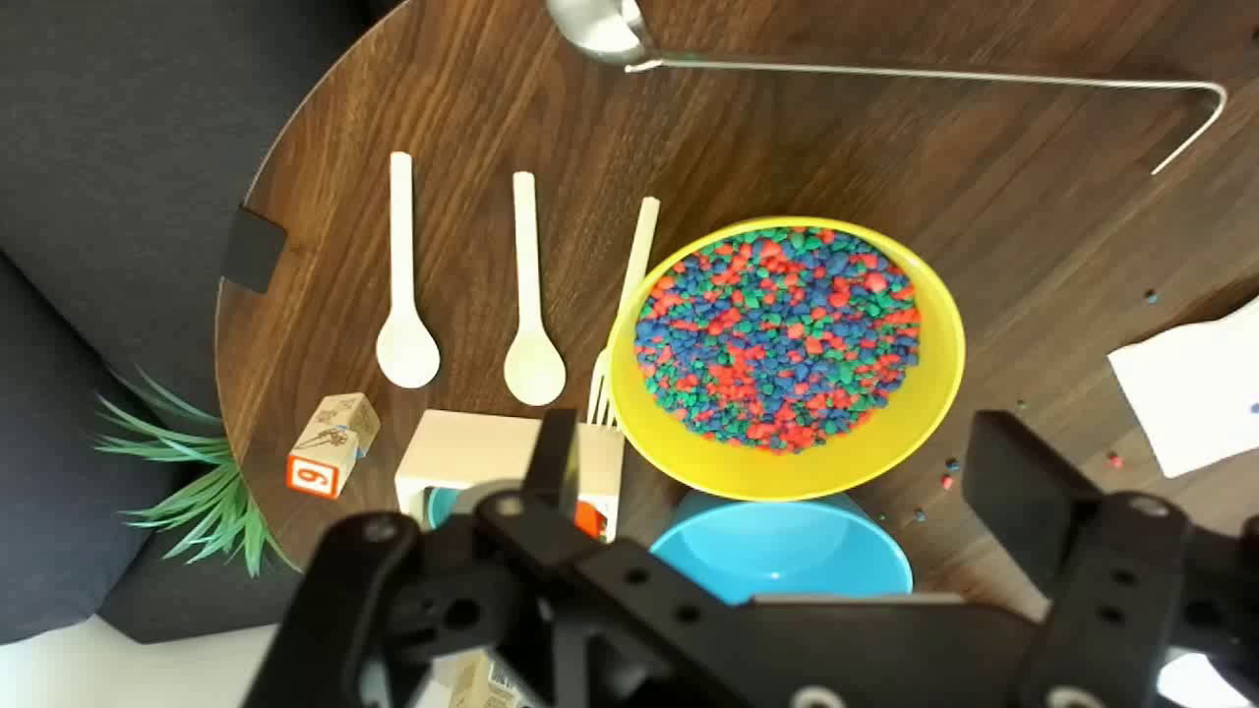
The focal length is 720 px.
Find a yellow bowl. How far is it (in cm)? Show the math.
Pixel: (916, 411)
Edge pixels: (610, 358), (965, 358)
Apparent span = 965 - 610 = 355 px
Physical span: about 17.2 cm
Distance = focal length * physical span / apparent span = 720 * 17.2 / 355 = 34.9 cm
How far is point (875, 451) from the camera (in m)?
0.396
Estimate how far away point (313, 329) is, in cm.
44.4
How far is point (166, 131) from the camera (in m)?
0.855
